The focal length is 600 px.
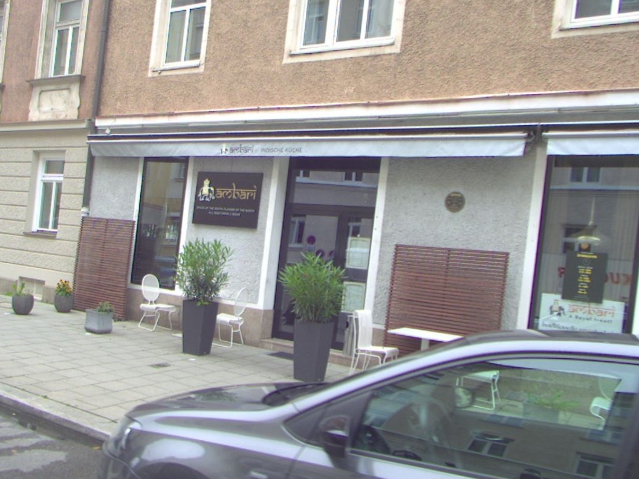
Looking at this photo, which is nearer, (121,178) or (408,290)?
(408,290)

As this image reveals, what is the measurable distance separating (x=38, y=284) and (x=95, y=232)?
2.30 metres

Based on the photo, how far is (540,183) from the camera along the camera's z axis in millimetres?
8244

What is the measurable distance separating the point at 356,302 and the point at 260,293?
1597 mm

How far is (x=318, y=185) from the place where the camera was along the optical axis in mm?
12732

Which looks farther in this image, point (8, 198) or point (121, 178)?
point (8, 198)

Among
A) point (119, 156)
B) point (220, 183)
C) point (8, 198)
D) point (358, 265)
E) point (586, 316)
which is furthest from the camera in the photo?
point (8, 198)

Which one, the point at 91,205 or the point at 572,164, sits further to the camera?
the point at 91,205

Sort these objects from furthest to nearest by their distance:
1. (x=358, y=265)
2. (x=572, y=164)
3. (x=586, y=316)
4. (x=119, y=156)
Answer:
(x=119, y=156) → (x=358, y=265) → (x=572, y=164) → (x=586, y=316)

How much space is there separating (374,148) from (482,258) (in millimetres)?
2133

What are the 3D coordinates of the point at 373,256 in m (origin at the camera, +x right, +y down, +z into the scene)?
(0.78, 0.25, 9.15)

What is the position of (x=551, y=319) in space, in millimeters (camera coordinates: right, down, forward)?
(2933, 1010, 8076)

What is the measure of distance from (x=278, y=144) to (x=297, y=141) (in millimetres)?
342

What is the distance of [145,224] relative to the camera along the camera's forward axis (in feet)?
37.4

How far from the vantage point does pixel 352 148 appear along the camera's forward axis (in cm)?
907

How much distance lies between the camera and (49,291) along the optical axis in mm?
12006

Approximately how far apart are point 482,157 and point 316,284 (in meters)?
2.91

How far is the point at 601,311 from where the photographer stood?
7825 millimetres

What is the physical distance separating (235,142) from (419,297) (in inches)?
155

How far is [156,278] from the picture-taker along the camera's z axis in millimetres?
10664

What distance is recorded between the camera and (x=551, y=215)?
8655mm

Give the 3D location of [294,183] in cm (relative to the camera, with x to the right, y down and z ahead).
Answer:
(-47, -93, 1042)

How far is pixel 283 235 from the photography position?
33.5 feet
